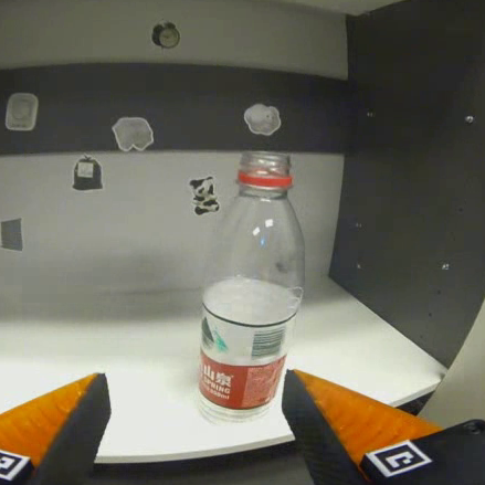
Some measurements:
The width of the bottle located at column 255, row 267 is 61 mm.
